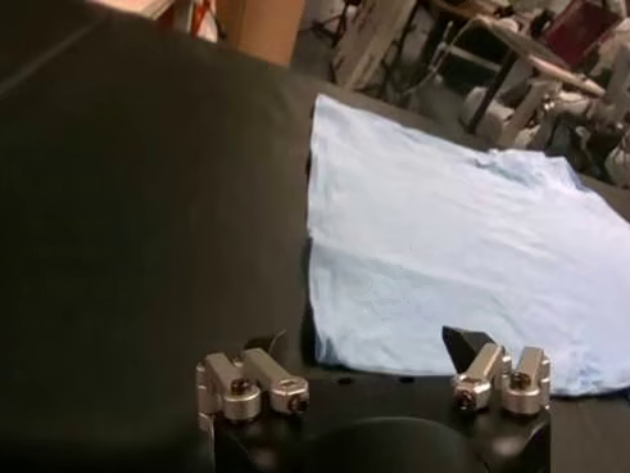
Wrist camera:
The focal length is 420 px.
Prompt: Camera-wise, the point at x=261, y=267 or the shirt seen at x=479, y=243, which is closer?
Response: Pretty sure it's the point at x=261, y=267.

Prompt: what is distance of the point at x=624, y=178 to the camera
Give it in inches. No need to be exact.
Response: Maybe 76 in.

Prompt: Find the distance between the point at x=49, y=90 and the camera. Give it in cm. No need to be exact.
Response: The depth is 44 cm.

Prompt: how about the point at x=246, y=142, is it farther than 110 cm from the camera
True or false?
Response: false

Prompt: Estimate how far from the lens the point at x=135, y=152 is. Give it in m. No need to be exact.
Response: Close to 0.41 m.

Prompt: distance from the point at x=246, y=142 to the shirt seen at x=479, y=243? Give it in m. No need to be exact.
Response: About 0.29 m.

